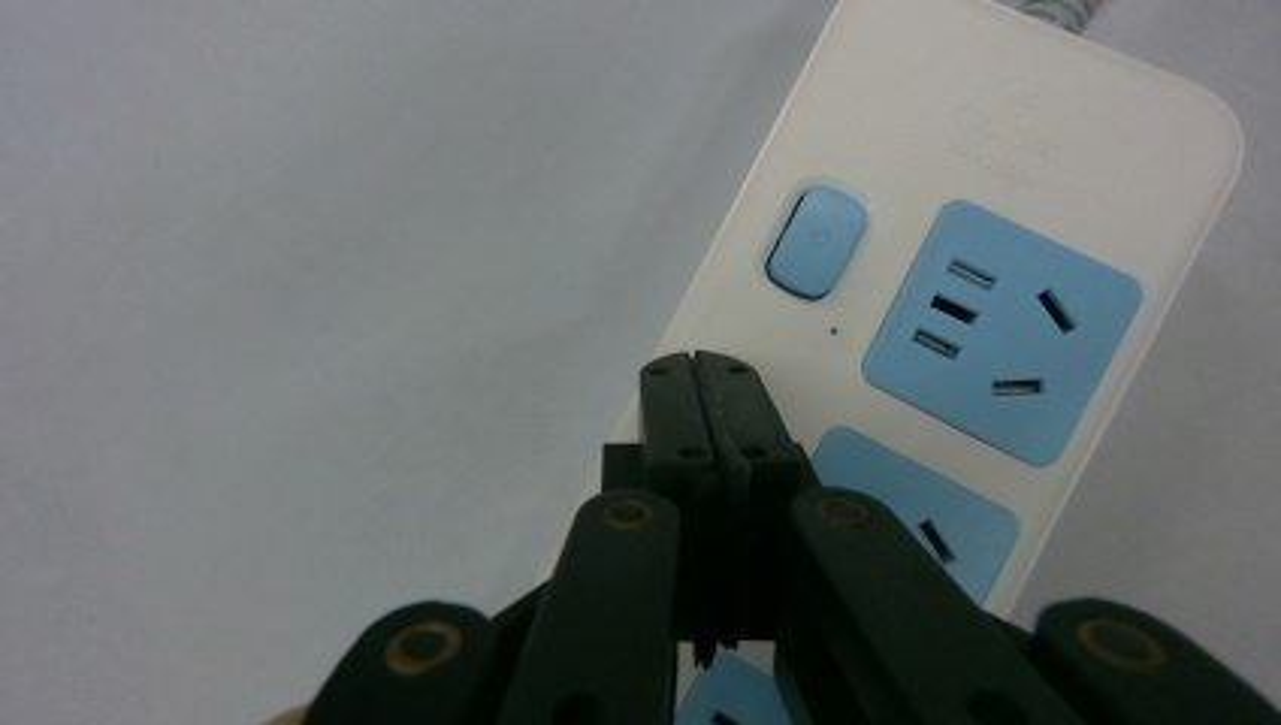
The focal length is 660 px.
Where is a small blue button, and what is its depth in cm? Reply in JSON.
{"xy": [820, 234], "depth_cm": 10.9}
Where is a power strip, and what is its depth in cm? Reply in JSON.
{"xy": [980, 200], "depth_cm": 10.7}
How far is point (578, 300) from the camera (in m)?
0.145
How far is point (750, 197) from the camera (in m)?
0.112
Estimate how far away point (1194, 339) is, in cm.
12.9
